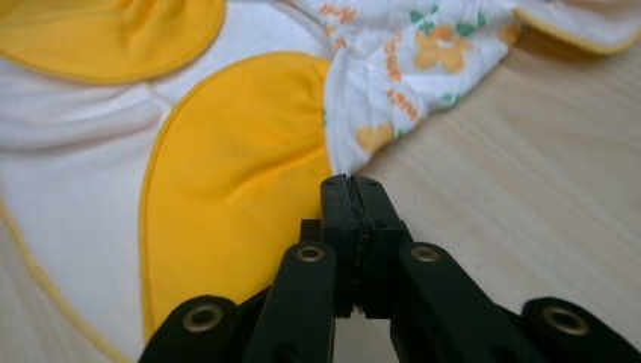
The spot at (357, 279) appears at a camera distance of 7.8 centimetres.
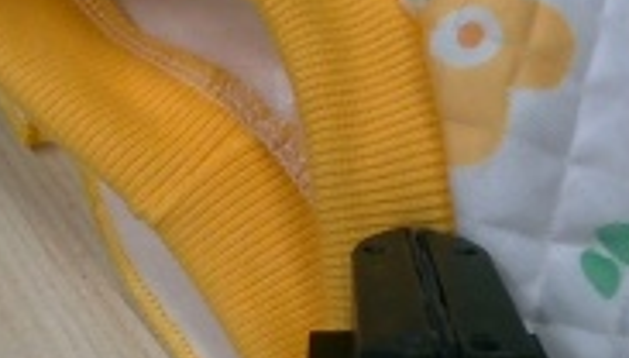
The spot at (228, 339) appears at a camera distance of 10.9 centimetres.
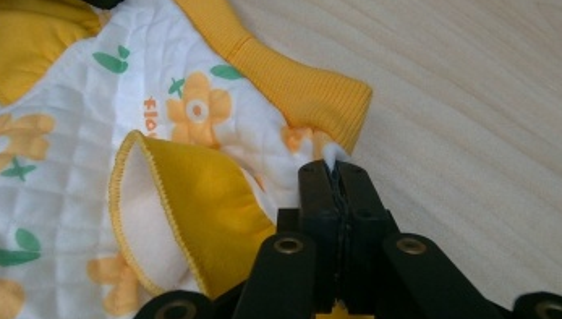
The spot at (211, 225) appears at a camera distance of 9.5 centimetres.
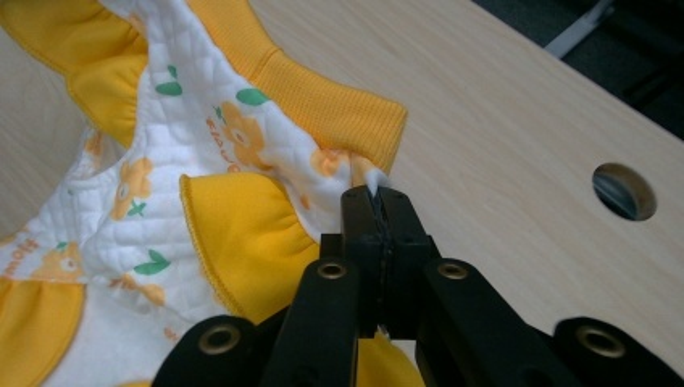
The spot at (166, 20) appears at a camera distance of 12.6 centimetres.
